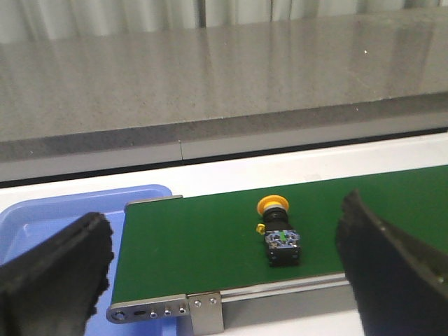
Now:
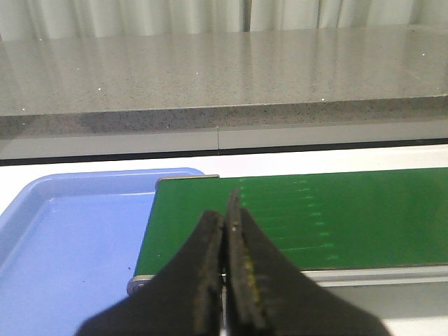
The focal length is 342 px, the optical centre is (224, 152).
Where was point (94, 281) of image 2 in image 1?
hidden
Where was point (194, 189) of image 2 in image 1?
[160, 211]
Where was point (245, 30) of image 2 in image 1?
[201, 25]
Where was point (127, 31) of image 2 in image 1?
[82, 33]
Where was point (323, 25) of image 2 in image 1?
[276, 16]
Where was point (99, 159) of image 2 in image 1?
[67, 178]
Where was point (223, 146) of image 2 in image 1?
[186, 157]
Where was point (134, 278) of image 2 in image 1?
[112, 306]
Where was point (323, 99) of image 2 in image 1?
[274, 109]
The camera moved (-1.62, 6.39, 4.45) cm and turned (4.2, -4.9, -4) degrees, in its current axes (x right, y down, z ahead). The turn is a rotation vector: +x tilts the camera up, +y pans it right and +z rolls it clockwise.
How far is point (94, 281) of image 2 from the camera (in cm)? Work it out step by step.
Same point in image 1: hidden, so can't triangulate
Depth ≈ 38.4 cm
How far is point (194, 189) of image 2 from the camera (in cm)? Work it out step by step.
Same point in image 1: (160, 211)
Lens distortion: small
Corrected for the turn = (160, 211) rotated by (-4.2, 4.9, 4) degrees = (184, 233)
Disparity in y = 233 − 189 = 44 px
Pixels from centre = 233 − 152 = 81 px
Depth = (focal length × move down − pixels from centre × move ahead) ÷ disparity = (342 × 6.39 − 81 × 4.45) ÷ 44 = (2185.38 − 360.45) ÷ 44 = 1824.93 ÷ 44 = 41.5 cm
